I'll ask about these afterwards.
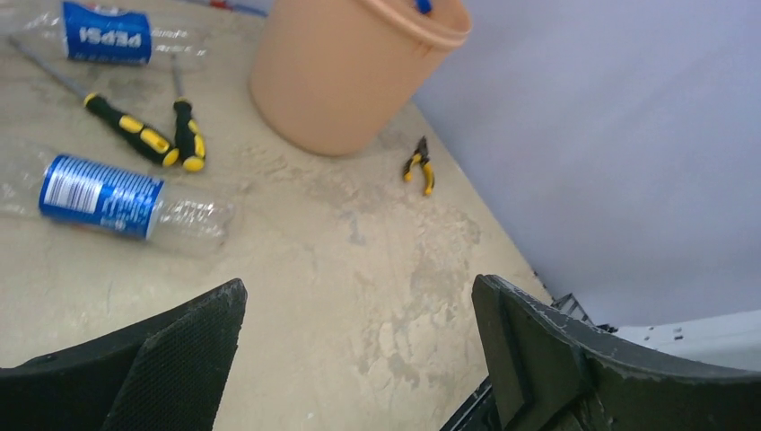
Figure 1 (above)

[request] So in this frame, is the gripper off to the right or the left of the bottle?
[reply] right
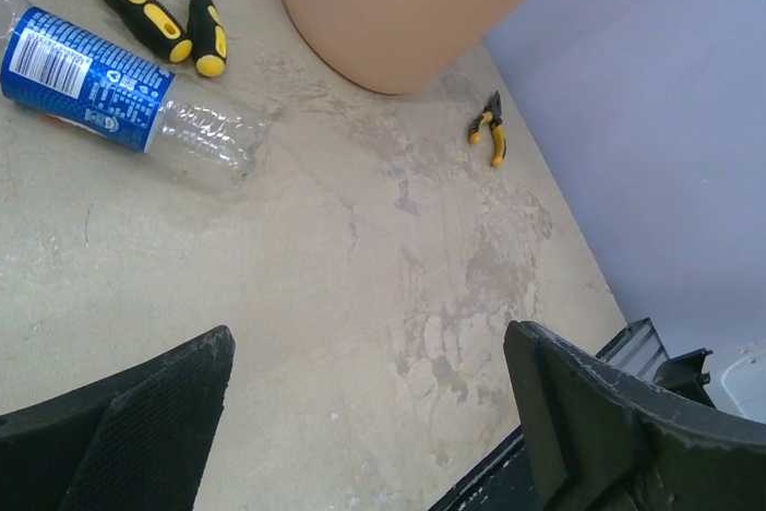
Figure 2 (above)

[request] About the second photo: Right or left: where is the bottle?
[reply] left
